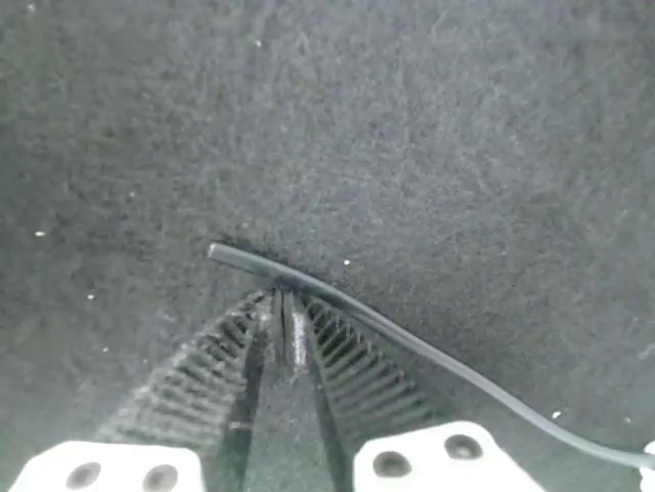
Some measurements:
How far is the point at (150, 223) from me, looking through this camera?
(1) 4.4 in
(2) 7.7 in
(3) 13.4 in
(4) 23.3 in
1
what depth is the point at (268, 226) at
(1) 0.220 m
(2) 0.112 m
2
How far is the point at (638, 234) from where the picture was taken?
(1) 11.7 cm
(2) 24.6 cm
1
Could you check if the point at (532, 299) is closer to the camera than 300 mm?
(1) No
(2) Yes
2
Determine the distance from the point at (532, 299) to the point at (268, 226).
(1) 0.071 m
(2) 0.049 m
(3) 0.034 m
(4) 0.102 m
1
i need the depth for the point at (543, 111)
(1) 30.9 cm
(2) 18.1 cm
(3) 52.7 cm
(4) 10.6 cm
4
